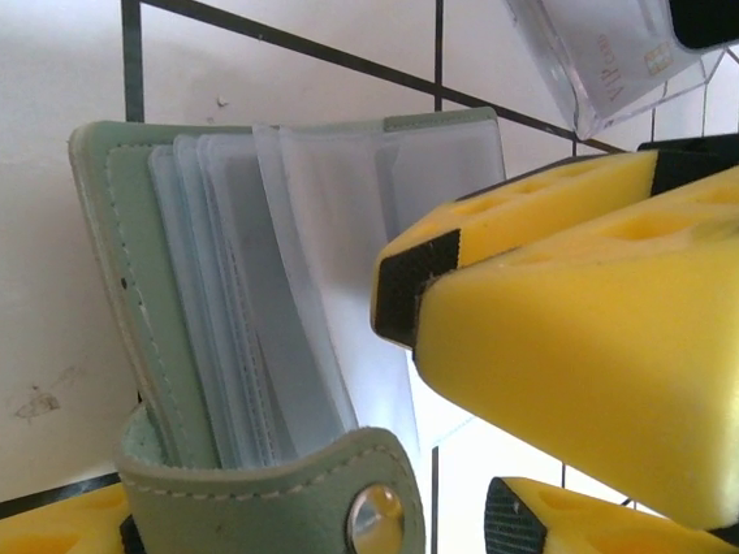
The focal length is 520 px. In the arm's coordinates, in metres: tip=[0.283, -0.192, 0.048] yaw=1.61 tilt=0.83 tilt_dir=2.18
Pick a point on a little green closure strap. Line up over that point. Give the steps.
Little green closure strap: pixel (246, 544)
Going straight down, the gripper lands at: (222, 449)
Error right in the image ~ -0.031 m (measured parallel to the ground, though from here the point appears right of the landing spot)
Error up in the image ~ 0.009 m (measured parallel to the ground, though from here the point appears below the landing spot)
Image right, in the arm's axes = (cos(yaw), sin(yaw)) = (cos(1.61), sin(1.61)) = (-0.039, 0.999)
Image up, in the arm's axes = (-sin(yaw), cos(yaw)) = (-0.999, -0.039)
Move = error right * image right + error up * image up = -0.031 * (-0.039, 0.999) + 0.009 * (-0.999, -0.039) = (-0.008, -0.031) m
New position = tip + move = (0.283, -0.192) + (-0.008, -0.031) = (0.275, -0.223) m
Length of the move = sqrt((-0.008)**2 + (-0.031)**2) = 0.032 m
Lined up to begin with (within 0.02 m)? 0.032 >= 0.02, so no
